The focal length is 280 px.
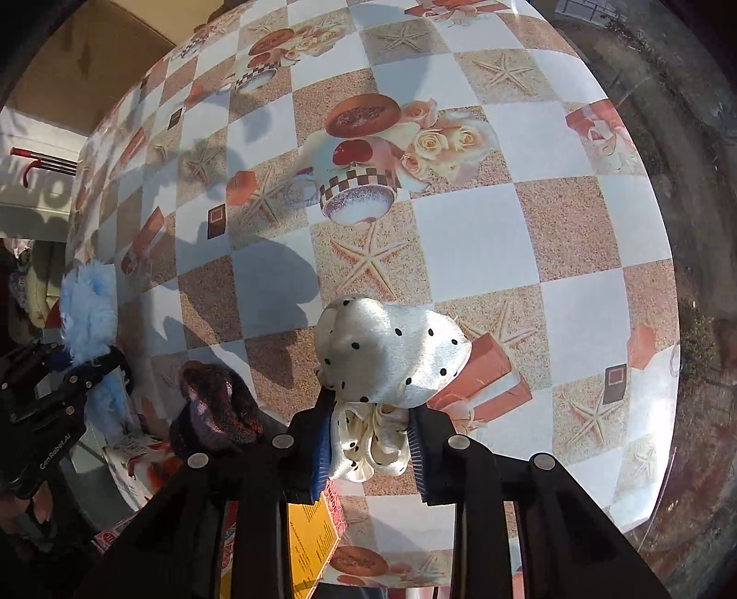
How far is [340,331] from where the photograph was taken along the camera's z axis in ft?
0.322

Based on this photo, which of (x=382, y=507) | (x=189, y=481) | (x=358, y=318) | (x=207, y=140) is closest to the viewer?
(x=189, y=481)

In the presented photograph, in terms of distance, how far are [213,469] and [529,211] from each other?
20.7 cm

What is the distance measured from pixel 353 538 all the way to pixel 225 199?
12.09 inches

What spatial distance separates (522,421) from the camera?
162mm

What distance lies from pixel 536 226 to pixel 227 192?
0.780 ft

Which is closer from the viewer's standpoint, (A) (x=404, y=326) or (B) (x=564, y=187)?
(A) (x=404, y=326)

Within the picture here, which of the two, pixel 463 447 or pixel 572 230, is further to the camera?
pixel 572 230

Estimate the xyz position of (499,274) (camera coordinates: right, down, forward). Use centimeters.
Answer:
(7.9, -2.5, 16.3)

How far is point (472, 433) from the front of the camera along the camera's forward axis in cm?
17.0

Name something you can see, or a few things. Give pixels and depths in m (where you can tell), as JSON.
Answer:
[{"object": "blue plush", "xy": [88, 309]}, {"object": "round table", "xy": [461, 231], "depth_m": 0.166}]

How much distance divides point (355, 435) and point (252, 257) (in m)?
0.156

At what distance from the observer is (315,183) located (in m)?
0.185

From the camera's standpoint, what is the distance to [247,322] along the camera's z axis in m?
0.202

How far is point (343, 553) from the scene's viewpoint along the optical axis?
0.626 feet

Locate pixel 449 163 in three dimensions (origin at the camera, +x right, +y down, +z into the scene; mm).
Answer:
(52, -101, 165)

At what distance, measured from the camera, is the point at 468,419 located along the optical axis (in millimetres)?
171

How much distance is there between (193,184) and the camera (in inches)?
8.30
